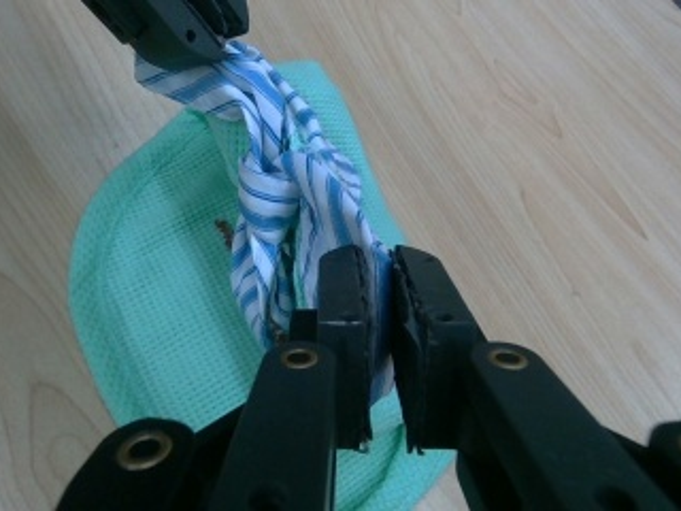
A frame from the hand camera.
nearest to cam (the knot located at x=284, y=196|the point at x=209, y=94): the knot located at x=284, y=196
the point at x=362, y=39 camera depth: 25.7 cm
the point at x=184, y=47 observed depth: 11.4 cm
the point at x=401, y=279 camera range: 9.2 cm
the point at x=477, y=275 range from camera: 21.4 cm
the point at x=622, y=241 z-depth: 24.2 cm
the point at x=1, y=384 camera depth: 15.3 cm
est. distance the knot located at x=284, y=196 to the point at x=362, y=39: 18.9 cm
